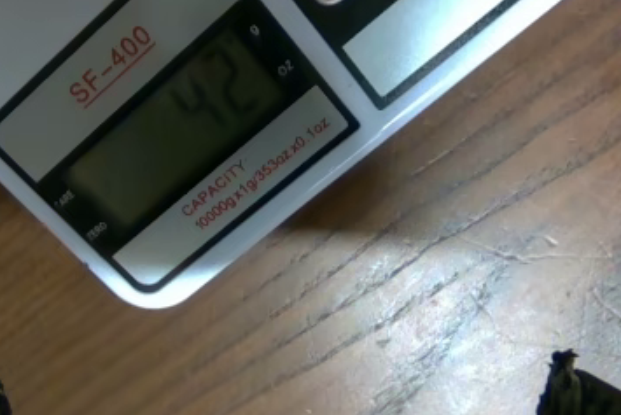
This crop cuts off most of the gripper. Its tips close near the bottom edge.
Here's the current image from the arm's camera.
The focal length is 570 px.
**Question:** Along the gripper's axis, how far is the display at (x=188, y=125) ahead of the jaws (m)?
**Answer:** Approximately 0.053 m.

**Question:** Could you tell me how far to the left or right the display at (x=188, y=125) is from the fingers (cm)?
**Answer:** Left: 1.9 cm.

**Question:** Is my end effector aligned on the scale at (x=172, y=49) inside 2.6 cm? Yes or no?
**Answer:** No.

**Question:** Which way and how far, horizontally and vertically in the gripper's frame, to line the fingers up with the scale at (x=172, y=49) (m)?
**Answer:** Left: 0.022 m, up: 0.047 m.

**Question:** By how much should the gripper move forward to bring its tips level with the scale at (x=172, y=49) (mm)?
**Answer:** Approximately 56 mm.

